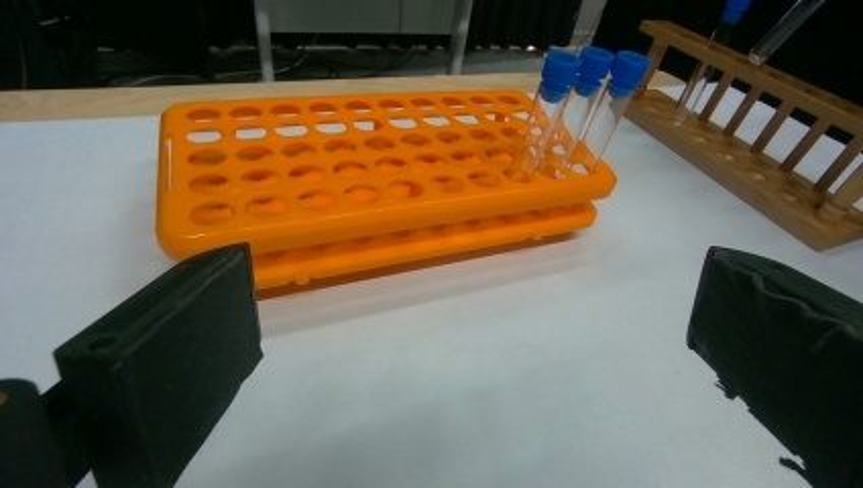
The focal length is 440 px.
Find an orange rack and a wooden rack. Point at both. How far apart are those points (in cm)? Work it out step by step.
Orange rack: at (357, 184), depth ≈ 22.2 cm
Wooden rack: at (813, 210), depth ≈ 33.6 cm
Difference in the image plane ≈ 32.9 cm
Depth difference = 33.6 - 22.2 = 11.4 cm
Total distance = √(difference in the image plane² + depth difference²) = √(32.9² + 11.4²) = 34.8 cm
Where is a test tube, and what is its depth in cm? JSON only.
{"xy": [629, 66], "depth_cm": 21.4}
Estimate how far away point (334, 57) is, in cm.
202.1
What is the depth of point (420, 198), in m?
0.22
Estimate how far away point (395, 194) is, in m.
0.22
